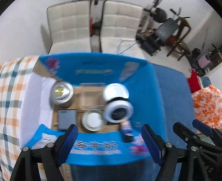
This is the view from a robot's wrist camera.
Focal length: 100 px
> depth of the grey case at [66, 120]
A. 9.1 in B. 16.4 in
A
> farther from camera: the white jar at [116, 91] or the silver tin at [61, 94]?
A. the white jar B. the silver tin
A
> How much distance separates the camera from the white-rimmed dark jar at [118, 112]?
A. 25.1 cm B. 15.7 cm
A
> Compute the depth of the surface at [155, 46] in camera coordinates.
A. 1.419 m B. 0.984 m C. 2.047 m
A
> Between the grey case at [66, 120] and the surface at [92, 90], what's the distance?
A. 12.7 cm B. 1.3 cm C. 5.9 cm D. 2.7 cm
A
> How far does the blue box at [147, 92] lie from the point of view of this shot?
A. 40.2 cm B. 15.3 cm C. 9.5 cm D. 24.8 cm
D
